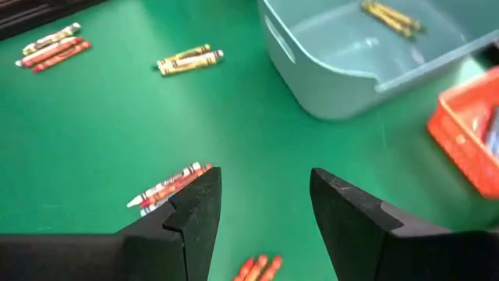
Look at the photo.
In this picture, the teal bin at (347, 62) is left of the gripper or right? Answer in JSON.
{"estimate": "right"}
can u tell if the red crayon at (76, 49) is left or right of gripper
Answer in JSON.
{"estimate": "left"}
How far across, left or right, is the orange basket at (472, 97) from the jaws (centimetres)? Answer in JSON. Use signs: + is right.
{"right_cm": 23.3}
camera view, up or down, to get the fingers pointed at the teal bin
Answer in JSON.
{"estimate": "up"}
